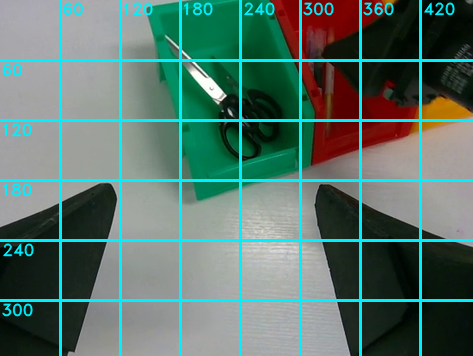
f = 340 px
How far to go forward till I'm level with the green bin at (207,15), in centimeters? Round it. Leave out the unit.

22

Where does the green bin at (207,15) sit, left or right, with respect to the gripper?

left

